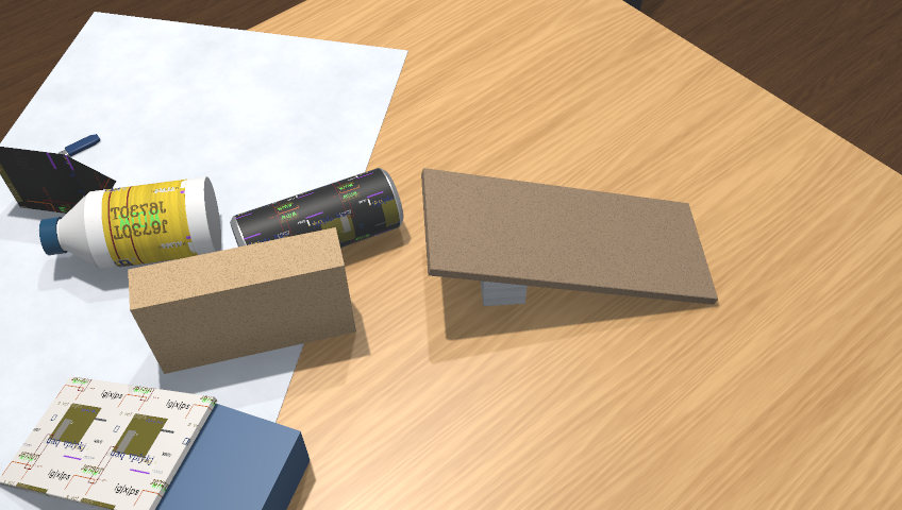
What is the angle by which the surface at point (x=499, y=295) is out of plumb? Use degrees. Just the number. 0
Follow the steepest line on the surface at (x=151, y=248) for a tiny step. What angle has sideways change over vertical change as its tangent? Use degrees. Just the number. 10
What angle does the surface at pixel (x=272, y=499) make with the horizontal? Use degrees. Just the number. 89
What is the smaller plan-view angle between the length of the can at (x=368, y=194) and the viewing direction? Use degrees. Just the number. 67
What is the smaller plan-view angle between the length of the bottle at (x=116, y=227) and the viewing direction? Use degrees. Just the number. 81
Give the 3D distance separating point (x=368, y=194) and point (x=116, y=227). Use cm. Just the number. 20
